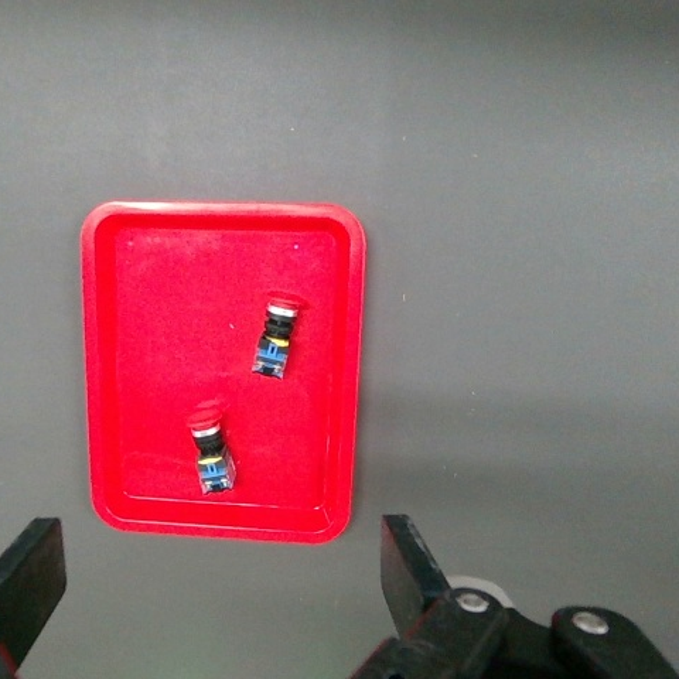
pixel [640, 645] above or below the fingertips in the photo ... below
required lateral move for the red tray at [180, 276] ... left
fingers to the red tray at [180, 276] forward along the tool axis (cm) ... 39
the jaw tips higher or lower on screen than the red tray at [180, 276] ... lower
